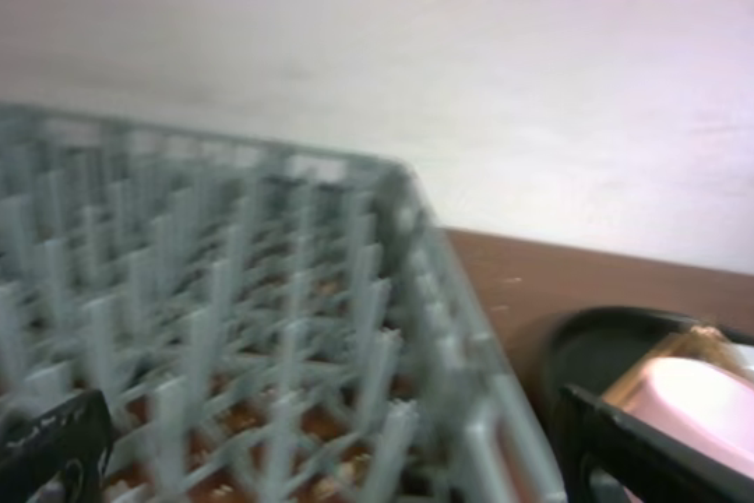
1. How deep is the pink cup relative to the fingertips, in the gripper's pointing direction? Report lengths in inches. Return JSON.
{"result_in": 5.5}
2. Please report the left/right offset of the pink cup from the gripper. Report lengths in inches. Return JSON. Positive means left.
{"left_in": -9.1}
